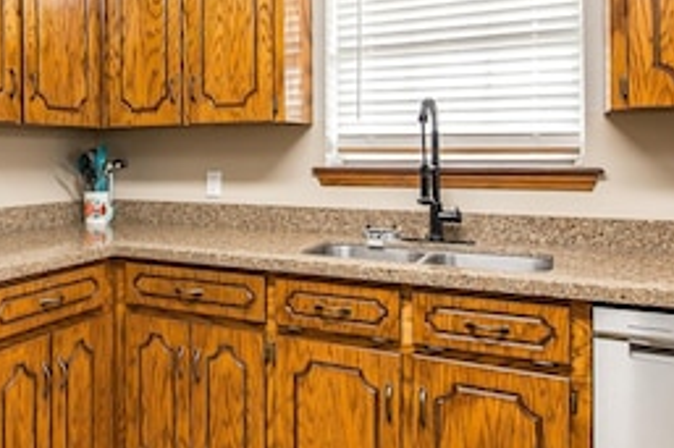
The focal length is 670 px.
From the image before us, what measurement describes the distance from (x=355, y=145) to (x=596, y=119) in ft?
2.82

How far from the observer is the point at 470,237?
2504 millimetres

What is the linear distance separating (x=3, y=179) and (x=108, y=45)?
2.37 feet

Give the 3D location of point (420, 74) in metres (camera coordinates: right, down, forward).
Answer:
(0.30, -0.58, 2.60)

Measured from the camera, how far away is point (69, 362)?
2180 mm

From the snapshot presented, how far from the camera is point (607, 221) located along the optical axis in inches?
93.0

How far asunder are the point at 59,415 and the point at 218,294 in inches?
26.0

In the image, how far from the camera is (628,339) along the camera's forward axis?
5.96ft

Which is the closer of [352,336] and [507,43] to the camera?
[352,336]

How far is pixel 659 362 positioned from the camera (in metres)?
1.80

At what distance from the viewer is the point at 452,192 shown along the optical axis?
253cm

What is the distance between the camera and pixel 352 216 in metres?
2.68

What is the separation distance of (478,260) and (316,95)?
91 cm

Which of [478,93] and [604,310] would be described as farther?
[478,93]

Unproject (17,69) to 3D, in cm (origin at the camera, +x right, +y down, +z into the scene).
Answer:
(-119, -57, 229)

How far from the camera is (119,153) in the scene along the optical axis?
10.1 ft

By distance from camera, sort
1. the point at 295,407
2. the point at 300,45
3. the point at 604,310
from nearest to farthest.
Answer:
the point at 604,310 → the point at 295,407 → the point at 300,45

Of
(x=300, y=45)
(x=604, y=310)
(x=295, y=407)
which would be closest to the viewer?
(x=604, y=310)

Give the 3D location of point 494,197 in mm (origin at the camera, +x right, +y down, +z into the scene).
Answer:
(533, -105, 2489)

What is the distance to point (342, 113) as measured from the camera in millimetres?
2705

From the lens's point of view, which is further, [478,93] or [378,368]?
[478,93]

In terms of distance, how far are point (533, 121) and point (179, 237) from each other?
1361 millimetres

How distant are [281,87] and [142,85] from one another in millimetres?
626
